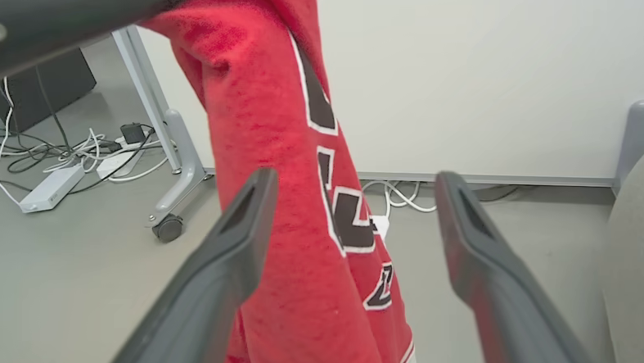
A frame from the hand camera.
Is the hanging garment at column 298, row 114 less than 70 mm away from where the picture was taken? Yes or no?
Answer:
no
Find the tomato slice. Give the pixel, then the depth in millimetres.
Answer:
no tomato slice in this image
